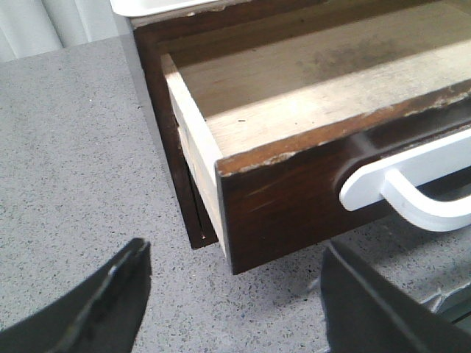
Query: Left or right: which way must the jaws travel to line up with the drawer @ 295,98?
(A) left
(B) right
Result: (B)
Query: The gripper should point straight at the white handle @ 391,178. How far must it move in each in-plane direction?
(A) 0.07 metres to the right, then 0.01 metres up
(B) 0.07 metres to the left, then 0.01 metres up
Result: (A)
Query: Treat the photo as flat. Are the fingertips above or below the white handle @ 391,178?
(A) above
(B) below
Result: (B)
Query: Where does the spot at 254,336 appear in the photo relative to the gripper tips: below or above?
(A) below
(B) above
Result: (A)
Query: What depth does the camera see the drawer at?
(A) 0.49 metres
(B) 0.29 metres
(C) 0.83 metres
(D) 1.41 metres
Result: (B)
